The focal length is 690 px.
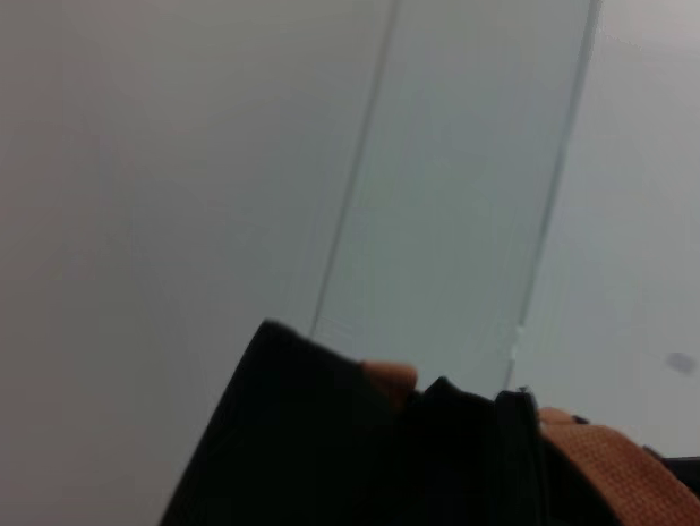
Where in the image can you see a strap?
(613, 478)

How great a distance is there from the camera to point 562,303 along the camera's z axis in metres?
0.920

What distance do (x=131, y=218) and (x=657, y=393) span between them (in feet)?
2.176

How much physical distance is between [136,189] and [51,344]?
0.115 metres

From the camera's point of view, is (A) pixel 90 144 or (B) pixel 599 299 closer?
(A) pixel 90 144

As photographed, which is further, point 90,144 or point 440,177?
point 440,177

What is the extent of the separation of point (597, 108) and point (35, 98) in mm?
763

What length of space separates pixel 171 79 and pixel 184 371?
21.7cm

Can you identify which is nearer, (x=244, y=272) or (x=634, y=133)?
(x=244, y=272)

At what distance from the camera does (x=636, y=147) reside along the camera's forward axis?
916 millimetres

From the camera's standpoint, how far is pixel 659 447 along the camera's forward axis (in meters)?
0.827

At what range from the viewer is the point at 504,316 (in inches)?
35.91

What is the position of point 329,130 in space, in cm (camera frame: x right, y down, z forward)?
(-1.8, -11.5, 60.2)

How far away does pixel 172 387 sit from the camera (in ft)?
1.732

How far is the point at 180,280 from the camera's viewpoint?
0.514 meters

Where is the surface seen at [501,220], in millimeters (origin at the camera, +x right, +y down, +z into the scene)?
(188, -53, 860)

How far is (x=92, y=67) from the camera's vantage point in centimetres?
43.4

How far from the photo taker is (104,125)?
1.467 ft
